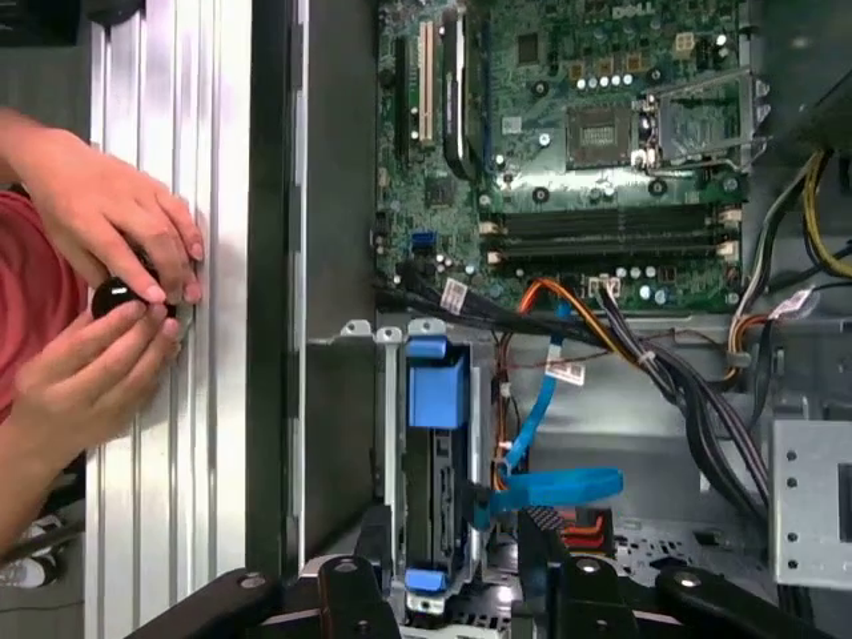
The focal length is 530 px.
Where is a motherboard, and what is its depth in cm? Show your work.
Pixel: (566, 140)
Edges: (378, 148), (751, 158)
Span in the image = √((751 − 378)² + (158 − 148)²) = 373 px
True span ≈ 25.0 cm
Distance from the camera = focal length × true span / span in the image = 530 × 25.0 / 373 = 35.5 cm
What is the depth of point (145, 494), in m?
0.469
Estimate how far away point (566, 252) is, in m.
0.351
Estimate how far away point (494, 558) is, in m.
0.295
